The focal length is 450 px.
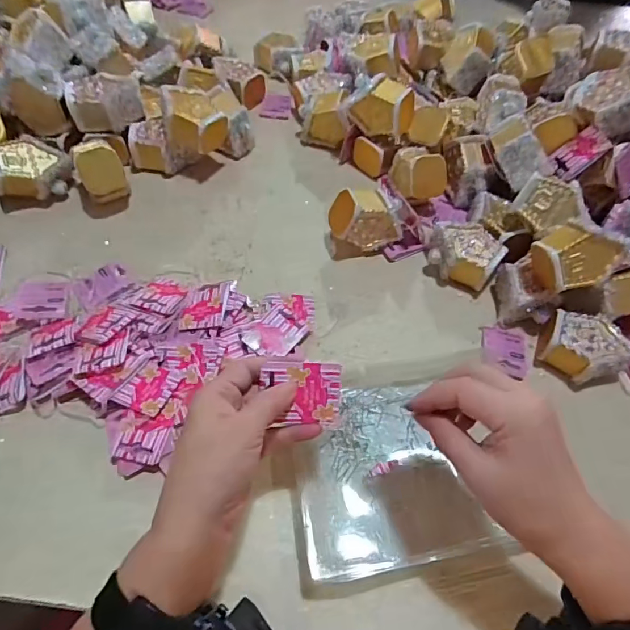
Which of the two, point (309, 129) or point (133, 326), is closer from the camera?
point (133, 326)

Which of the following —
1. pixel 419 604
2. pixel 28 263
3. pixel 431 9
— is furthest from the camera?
pixel 431 9

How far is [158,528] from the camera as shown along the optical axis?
0.272m

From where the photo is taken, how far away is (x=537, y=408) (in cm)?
25.3

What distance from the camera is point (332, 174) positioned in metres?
0.629

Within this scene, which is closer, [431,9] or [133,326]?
[133,326]

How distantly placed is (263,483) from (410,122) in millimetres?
469

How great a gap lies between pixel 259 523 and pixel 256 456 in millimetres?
130

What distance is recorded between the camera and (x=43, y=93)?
53.6 centimetres

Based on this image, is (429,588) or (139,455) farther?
(139,455)

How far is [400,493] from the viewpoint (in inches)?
15.65

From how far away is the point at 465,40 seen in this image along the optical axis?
63.3cm

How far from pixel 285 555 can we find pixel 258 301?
253mm

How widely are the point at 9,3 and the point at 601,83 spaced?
2.454 ft

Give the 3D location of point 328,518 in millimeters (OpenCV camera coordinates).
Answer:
(12, 176, 392)

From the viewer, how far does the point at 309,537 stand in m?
0.384

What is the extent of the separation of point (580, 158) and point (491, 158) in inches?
3.94

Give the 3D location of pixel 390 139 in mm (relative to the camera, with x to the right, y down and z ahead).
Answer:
(103, -239, 618)

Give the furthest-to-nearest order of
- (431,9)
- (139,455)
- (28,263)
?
(431,9), (28,263), (139,455)

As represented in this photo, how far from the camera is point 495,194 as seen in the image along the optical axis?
562mm

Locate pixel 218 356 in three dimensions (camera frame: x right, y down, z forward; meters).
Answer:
(-0.094, 0.041, 0.453)

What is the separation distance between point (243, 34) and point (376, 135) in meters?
0.401

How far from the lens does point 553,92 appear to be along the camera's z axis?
62.4 centimetres
